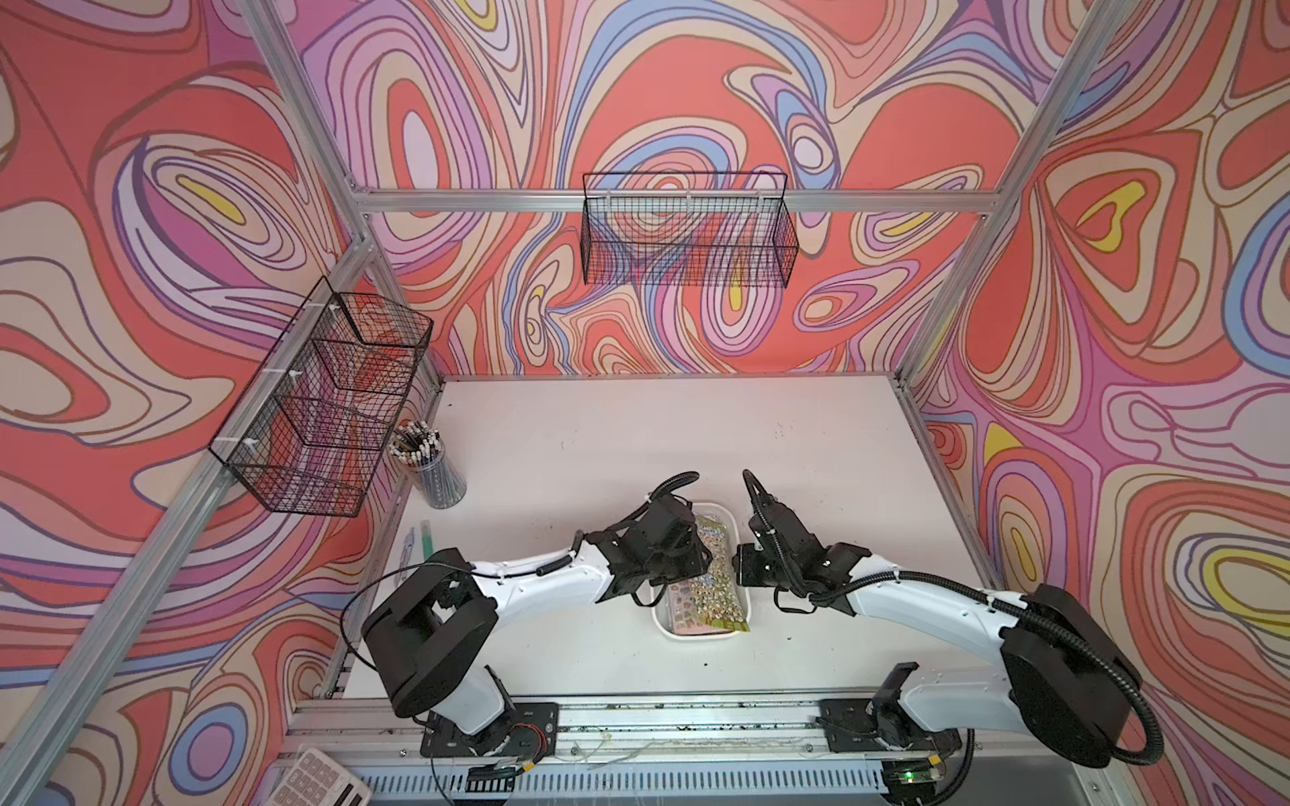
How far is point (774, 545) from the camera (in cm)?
68.2
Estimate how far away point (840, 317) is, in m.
1.144
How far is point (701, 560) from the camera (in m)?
0.742
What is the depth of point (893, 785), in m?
0.716
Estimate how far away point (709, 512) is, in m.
0.941
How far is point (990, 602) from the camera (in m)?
0.482
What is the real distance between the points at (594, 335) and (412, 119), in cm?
53.2
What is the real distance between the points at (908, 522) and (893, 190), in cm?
63.8
